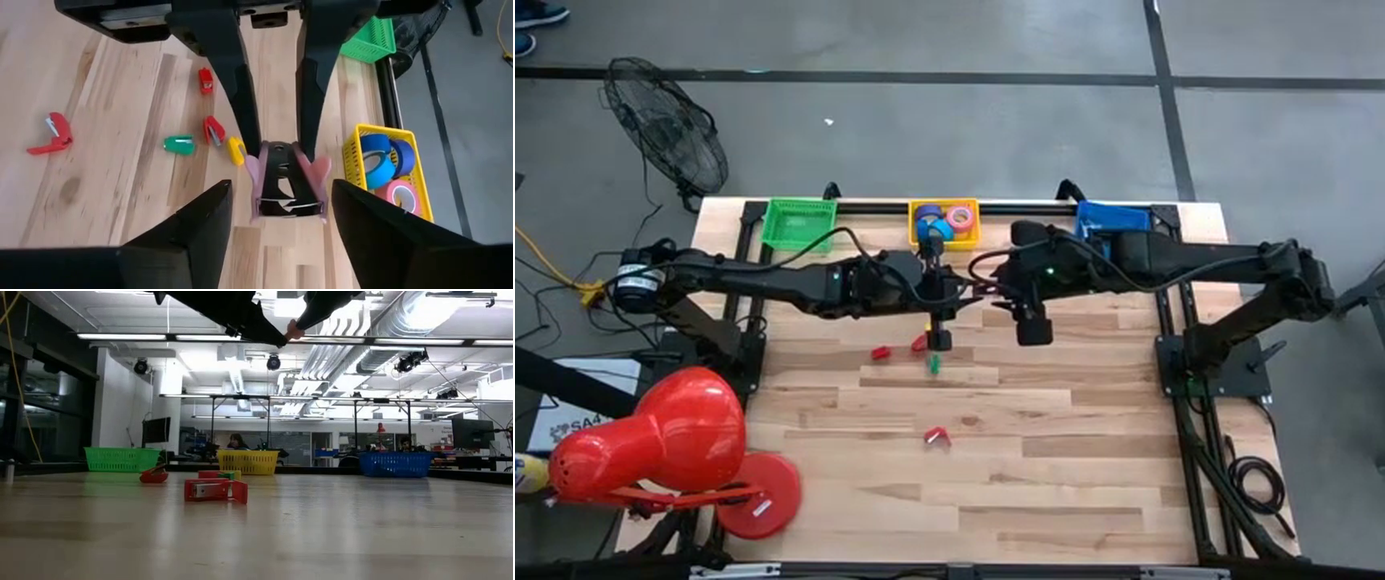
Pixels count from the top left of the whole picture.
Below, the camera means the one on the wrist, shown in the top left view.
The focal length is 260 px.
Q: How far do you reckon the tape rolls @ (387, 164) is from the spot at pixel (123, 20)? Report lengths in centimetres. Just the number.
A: 36.6
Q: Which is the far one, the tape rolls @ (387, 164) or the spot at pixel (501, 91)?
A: spot at pixel (501, 91)
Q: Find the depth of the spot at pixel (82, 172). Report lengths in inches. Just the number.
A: 12.2
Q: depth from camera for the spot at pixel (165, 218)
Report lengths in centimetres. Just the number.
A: 32.1
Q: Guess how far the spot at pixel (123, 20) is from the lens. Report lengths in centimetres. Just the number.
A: 11.6
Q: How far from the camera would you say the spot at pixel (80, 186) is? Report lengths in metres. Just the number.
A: 0.304
